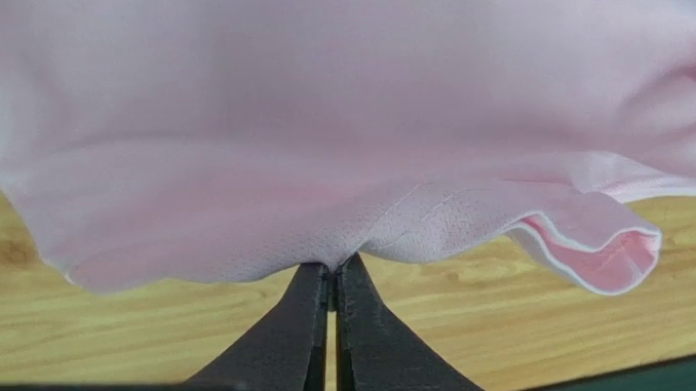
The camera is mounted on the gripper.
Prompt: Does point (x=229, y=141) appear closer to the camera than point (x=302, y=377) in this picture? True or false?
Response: false

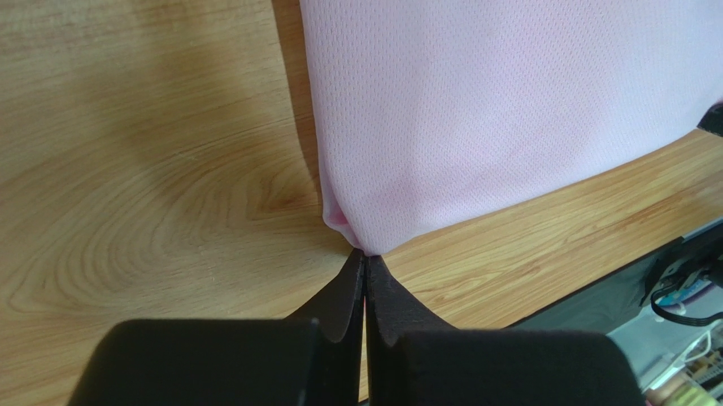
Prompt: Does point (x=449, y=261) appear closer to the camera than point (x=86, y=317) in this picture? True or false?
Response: false

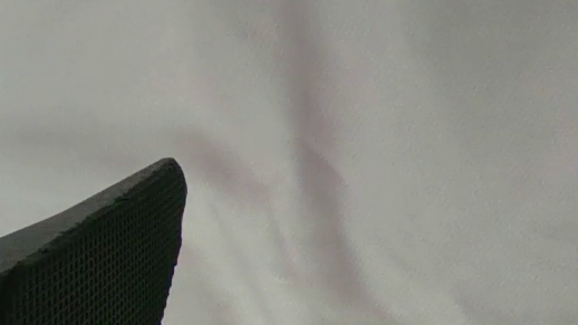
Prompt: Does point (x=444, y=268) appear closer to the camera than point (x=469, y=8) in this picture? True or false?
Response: false

